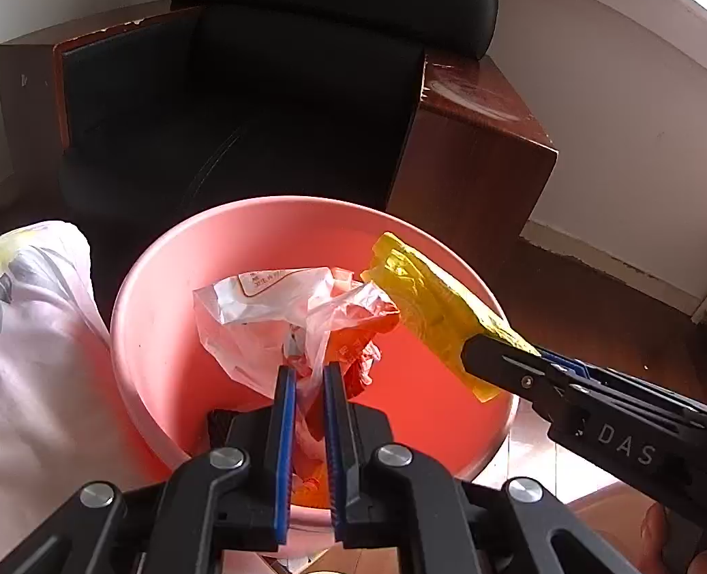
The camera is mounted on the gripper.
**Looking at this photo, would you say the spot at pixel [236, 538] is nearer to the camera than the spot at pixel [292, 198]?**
yes

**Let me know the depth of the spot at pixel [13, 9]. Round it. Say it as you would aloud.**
sixty-four centimetres

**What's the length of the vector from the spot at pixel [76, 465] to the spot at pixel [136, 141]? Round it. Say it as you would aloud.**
sixty-two centimetres

